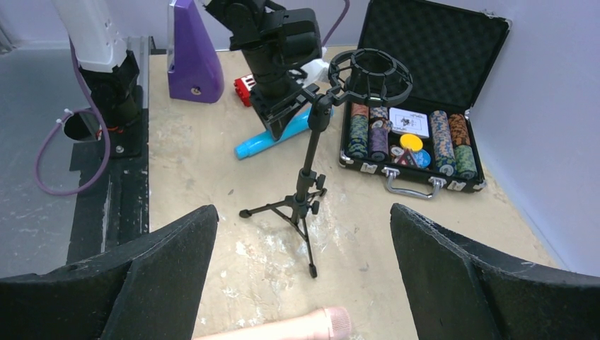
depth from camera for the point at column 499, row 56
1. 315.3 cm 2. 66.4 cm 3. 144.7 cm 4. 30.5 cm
2.
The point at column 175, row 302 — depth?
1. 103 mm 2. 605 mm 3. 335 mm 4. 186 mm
1.
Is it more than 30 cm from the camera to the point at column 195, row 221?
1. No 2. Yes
1.
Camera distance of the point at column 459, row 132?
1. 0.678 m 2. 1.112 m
1.
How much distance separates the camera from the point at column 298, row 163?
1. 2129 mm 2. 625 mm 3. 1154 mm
2.
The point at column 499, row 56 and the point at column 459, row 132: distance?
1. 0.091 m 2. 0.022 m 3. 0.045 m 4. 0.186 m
4.
